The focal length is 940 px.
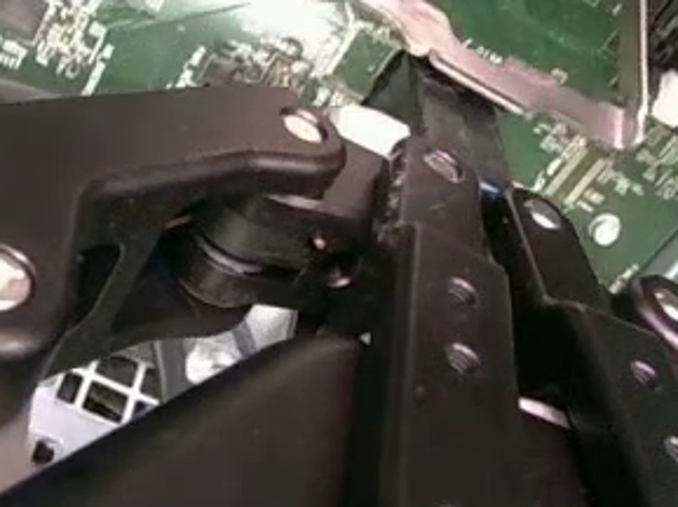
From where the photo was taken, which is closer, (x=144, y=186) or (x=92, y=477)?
(x=92, y=477)

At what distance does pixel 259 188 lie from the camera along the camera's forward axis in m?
0.109

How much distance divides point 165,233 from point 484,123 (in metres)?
0.061

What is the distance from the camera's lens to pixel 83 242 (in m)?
0.084

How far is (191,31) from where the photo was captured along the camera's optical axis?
0.671ft

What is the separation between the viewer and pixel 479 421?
0.077 m

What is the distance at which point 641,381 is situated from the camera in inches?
3.76

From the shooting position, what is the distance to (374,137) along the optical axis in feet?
0.439

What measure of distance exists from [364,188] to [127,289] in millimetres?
37

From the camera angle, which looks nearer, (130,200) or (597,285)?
(130,200)

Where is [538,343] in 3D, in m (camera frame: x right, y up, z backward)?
(0.022, -0.010, -0.105)

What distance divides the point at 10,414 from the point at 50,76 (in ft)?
0.509

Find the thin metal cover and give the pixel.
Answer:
(526,80)

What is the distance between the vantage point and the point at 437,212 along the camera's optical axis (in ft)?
0.370

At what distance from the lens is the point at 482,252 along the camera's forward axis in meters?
0.110

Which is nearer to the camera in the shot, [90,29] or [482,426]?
[482,426]

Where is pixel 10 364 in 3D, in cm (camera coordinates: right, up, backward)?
(-2.3, -0.8, -6.8)

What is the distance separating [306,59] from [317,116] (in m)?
0.091
